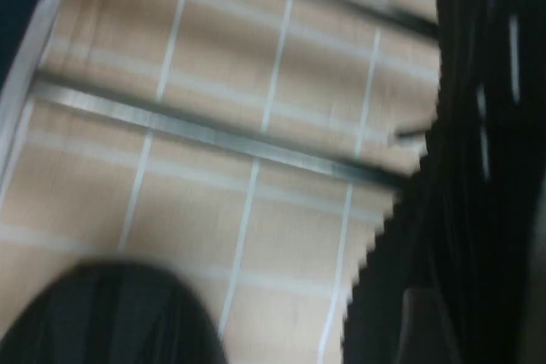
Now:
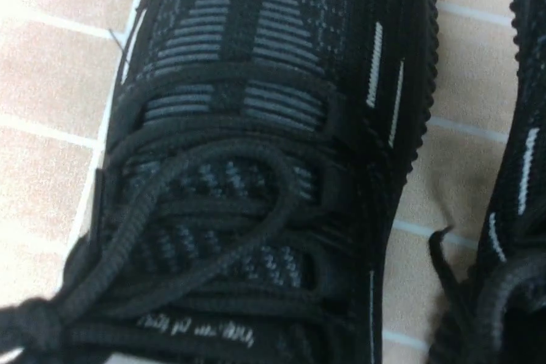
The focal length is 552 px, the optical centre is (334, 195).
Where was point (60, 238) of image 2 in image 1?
out of view
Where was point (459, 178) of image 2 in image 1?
out of view
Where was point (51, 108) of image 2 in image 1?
out of view
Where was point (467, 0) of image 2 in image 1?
[254, 353]
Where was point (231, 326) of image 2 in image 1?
out of view
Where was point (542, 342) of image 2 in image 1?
on the gripper
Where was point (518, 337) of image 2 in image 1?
on the gripper
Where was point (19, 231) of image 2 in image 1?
out of view
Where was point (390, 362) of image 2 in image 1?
out of view
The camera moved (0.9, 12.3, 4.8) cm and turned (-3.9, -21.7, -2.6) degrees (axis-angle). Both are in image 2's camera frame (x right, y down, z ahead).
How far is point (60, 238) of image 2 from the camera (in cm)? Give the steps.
Match in image 1: out of view, so can't triangulate
Depth by eye ≈ 20.1 cm
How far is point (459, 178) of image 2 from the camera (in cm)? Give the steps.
Match in image 1: out of view, so can't triangulate
Depth by eye ≈ 19.8 cm
